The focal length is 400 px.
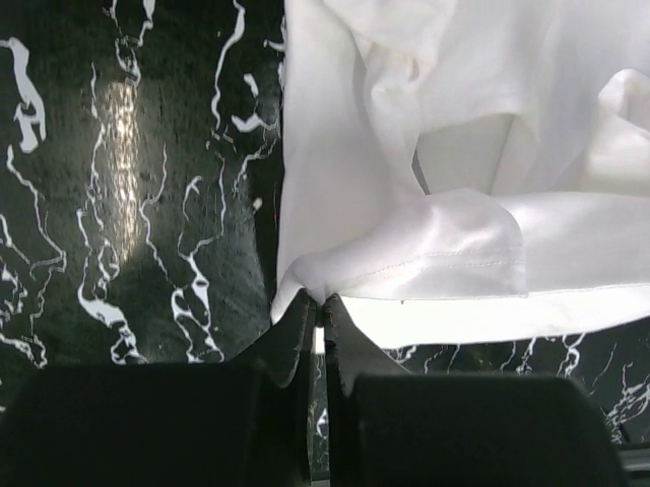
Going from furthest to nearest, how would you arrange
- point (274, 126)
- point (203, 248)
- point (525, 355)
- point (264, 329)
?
point (525, 355) > point (264, 329) > point (203, 248) > point (274, 126)

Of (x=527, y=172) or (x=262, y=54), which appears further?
(x=527, y=172)

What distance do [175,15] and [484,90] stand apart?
177 mm

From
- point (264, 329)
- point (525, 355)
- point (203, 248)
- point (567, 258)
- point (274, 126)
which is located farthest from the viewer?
point (525, 355)

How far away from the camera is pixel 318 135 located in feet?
0.754

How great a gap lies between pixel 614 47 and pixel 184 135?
0.259 metres

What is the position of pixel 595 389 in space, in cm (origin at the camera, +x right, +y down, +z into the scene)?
(27.8, 14.7, 40.4)

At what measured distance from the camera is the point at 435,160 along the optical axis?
0.835 ft

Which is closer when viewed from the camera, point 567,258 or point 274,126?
point 567,258

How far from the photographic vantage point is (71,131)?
0.670 ft

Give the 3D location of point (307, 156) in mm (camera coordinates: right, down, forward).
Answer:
(-11, -54, 235)

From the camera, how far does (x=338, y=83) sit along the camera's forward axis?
0.218m

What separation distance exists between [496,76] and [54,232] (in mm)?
274

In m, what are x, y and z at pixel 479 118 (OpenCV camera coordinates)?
(0.096, -0.081, 0.247)

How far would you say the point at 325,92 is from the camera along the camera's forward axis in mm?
220

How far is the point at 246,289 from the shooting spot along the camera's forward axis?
0.876ft

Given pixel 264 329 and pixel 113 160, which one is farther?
pixel 264 329

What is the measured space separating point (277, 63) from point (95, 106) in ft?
0.316

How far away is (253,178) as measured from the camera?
23.5 centimetres

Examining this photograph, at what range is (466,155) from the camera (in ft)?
0.843

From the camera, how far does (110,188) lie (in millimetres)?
220

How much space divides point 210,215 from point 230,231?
16mm

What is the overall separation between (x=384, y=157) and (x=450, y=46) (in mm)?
70
